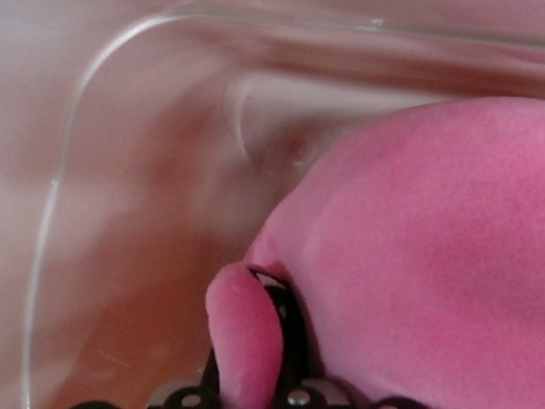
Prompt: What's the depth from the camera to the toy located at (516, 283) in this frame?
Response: 14.0 centimetres

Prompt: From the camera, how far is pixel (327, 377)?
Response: 15.0 centimetres

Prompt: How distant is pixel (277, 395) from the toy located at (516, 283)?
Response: 6.7 centimetres

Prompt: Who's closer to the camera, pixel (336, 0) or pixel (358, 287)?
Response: Pixel (336, 0)

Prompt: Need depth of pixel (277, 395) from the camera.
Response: 12.4 centimetres

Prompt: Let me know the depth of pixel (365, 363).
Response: 14.2 centimetres

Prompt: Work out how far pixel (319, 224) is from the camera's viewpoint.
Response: 16.2 centimetres

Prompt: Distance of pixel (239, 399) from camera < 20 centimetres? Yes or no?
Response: Yes

